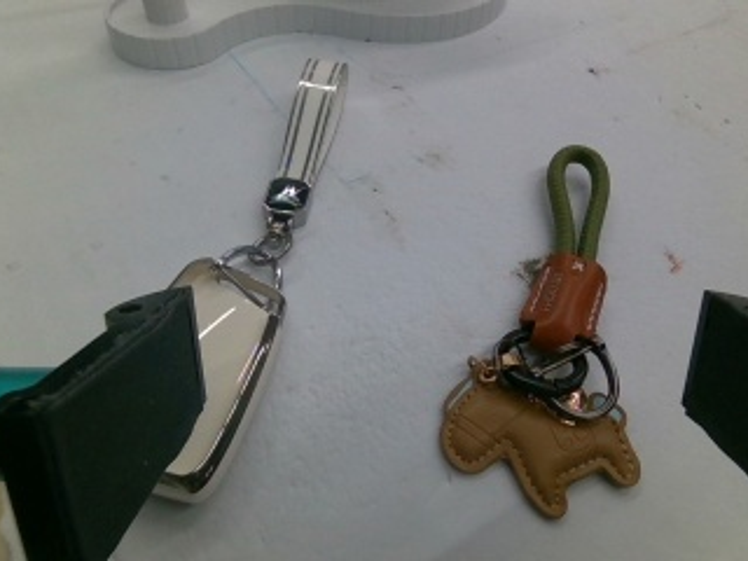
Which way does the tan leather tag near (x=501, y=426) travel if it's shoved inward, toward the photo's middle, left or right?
left
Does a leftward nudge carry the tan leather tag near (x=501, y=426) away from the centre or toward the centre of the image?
toward the centre
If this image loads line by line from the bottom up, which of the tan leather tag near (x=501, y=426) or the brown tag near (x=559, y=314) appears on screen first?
the tan leather tag
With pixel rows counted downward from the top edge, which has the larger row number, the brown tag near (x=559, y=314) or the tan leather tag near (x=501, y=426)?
the tan leather tag
